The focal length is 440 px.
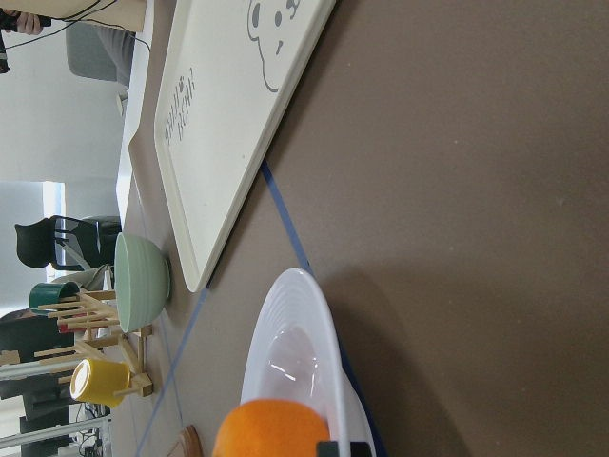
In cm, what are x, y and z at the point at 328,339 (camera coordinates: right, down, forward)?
(1.0, 4.4, 17.4)

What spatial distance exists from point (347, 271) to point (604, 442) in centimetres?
13.5

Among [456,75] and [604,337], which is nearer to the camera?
[604,337]

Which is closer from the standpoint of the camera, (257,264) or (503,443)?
(503,443)

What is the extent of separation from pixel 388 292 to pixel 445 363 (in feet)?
0.141

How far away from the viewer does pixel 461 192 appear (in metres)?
0.174

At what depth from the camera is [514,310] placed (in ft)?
0.512

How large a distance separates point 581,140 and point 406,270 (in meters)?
0.091

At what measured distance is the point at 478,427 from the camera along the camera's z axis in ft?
0.558

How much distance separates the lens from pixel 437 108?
184mm

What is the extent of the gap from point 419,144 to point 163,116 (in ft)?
1.567

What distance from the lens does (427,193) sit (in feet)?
0.624

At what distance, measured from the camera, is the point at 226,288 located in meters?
0.409

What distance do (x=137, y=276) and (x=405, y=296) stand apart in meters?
0.435

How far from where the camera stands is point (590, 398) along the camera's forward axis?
0.442 feet

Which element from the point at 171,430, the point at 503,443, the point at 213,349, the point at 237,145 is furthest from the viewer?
the point at 171,430

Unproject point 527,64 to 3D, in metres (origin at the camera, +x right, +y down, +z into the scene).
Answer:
(0.076, -0.056, 0.149)

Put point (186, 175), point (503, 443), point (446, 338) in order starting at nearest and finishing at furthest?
1. point (503, 443)
2. point (446, 338)
3. point (186, 175)

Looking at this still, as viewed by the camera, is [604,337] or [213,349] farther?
[213,349]

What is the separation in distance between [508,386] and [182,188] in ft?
1.446

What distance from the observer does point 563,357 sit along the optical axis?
5.57 inches

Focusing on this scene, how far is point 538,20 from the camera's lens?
0.146 metres

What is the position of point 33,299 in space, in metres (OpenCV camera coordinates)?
(-0.529, 0.141, 0.855)
